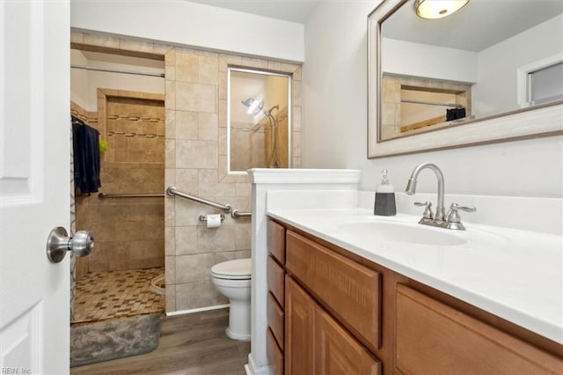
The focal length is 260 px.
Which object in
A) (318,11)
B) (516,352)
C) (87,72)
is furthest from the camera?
(87,72)

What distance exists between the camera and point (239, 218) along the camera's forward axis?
2273 millimetres

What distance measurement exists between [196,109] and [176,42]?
19.9 inches

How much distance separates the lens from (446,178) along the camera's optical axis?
1.02 meters

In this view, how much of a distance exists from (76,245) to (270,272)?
2.95 feet

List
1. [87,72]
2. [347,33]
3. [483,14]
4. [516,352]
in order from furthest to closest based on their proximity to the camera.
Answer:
[87,72]
[347,33]
[483,14]
[516,352]

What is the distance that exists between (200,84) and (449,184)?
6.27ft

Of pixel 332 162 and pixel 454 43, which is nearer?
pixel 454 43

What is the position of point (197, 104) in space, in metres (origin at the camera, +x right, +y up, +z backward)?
(-0.68, 0.67, -2.14)

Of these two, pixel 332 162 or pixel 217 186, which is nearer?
pixel 332 162

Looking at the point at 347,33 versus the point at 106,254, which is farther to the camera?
the point at 106,254

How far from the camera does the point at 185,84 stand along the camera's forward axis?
210 cm

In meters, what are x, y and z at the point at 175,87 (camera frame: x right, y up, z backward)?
(-0.83, 0.78, -2.08)

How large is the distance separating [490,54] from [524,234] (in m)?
0.61

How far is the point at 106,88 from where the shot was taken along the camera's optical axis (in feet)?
10.2

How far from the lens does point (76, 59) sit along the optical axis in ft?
8.70

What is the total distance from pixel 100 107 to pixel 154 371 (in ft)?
9.55

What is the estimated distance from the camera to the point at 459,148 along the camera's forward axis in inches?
38.0

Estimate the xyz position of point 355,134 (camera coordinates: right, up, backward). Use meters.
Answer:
(0.45, 0.32, -1.59)

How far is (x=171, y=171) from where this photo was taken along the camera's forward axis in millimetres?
2072

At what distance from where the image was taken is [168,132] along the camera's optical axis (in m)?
2.07

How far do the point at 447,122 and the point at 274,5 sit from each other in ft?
5.78

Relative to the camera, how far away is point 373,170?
1.42m
